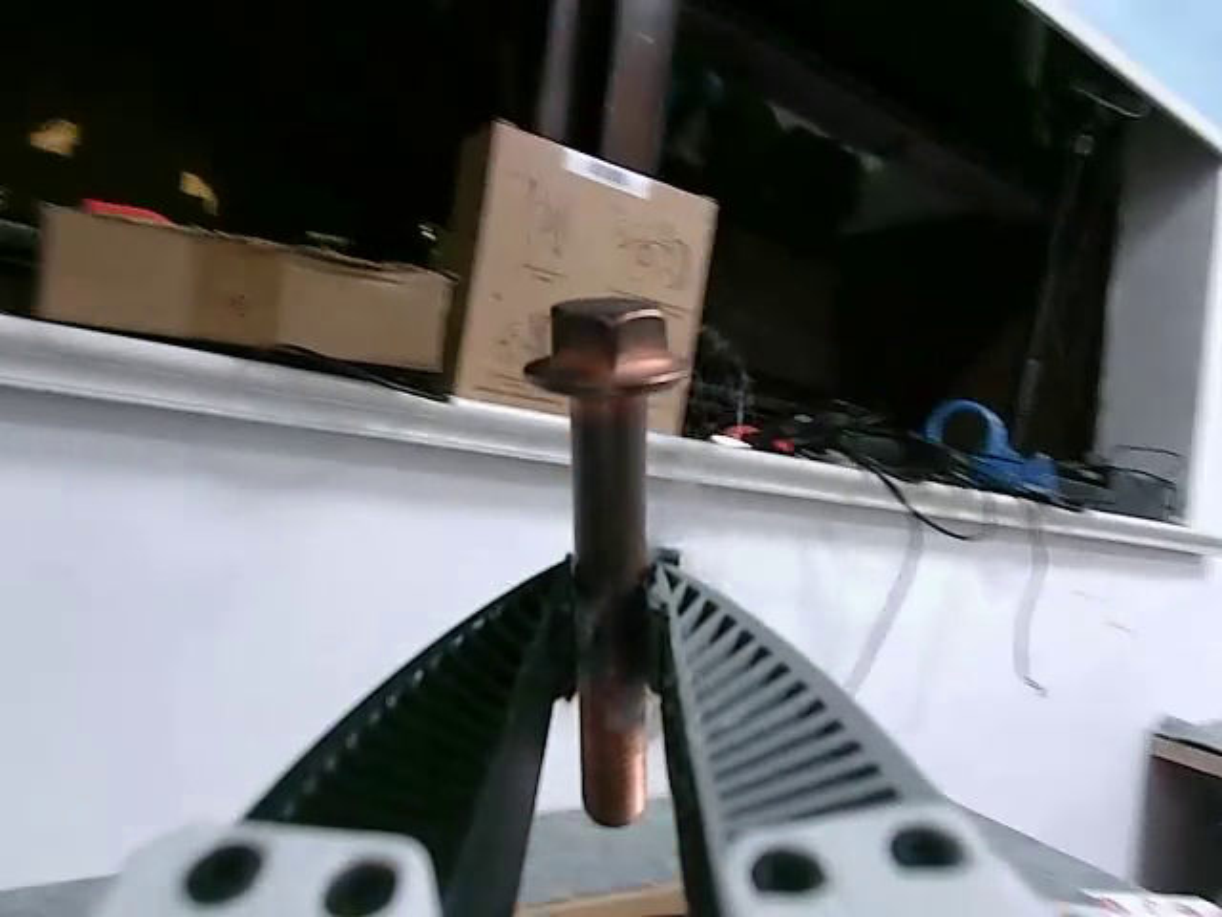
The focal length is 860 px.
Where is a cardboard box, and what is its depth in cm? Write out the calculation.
Location: (554, 224)
Endpoints: (446, 253), (702, 299)
Apparent span = √((702 − 446)² + (299 − 253)²) = 260 px
Physical span ≈ 18.8 cm
Distance = focal length × physical span / apparent span = 860 × 18.8 / 260 = 62.2 cm
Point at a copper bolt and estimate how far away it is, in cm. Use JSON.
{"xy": [608, 358], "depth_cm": 11.0}
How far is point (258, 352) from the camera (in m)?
0.412
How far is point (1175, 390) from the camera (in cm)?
107.3
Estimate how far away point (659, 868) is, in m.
0.515
